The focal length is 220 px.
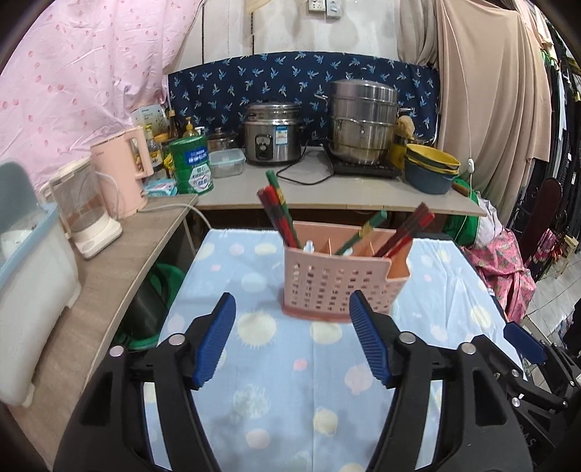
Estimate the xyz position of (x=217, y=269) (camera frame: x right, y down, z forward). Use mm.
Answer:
(-148, 69, 429)

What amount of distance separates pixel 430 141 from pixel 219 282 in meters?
1.142

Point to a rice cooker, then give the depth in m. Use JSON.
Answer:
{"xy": [272, 134], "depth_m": 0.794}

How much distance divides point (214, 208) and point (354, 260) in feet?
1.643

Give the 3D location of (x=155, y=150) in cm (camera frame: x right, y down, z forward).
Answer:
(-56.9, -35.6, 76.6)

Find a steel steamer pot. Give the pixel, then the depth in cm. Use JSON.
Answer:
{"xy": [363, 120], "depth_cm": 67.7}

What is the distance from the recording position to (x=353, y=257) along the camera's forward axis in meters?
0.262

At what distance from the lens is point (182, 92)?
911 mm

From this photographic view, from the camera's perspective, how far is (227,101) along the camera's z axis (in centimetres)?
96.8

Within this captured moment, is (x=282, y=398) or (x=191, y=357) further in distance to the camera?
(x=282, y=398)

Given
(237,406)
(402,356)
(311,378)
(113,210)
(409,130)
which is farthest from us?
(409,130)

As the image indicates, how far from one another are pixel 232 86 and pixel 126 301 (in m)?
1.057

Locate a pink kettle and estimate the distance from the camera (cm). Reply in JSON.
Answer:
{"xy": [120, 174], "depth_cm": 46.8}

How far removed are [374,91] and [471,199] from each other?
0.662m

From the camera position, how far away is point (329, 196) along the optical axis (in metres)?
0.667

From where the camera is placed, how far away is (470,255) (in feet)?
2.476

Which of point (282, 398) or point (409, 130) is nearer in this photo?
point (282, 398)

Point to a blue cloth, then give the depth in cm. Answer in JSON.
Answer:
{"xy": [283, 392], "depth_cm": 24.6}

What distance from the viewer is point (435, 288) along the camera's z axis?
1.279 feet

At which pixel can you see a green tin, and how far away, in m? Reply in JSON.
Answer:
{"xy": [191, 163], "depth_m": 0.611}

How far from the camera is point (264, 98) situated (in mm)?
956

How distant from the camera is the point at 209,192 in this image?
0.698m

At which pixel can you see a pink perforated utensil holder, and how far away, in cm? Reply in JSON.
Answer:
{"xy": [334, 287], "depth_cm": 29.8}
